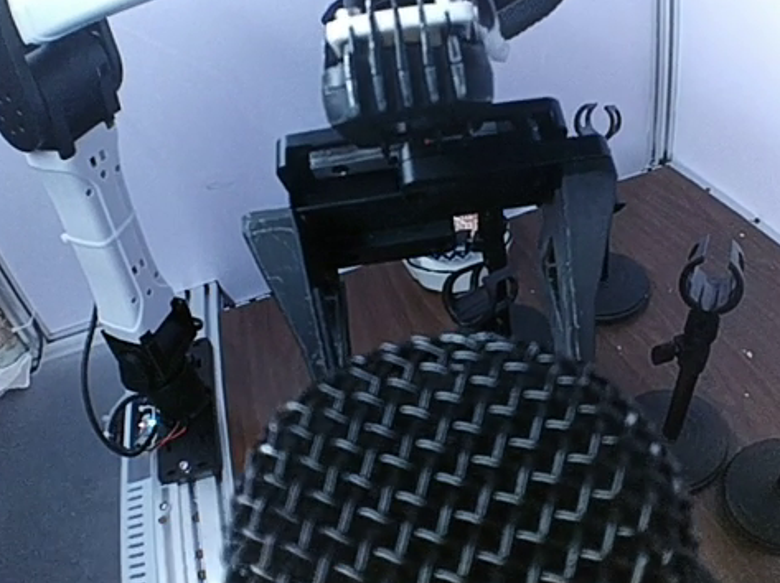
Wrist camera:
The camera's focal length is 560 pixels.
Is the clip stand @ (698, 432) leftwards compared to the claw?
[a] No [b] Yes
a
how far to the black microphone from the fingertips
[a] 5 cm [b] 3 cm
b
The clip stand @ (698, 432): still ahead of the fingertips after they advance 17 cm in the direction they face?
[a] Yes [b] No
a
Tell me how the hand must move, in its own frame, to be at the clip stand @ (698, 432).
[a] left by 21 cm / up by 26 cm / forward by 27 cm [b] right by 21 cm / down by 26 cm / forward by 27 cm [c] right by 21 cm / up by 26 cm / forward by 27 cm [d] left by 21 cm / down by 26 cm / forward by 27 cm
b
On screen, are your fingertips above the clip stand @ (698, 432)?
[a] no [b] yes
a
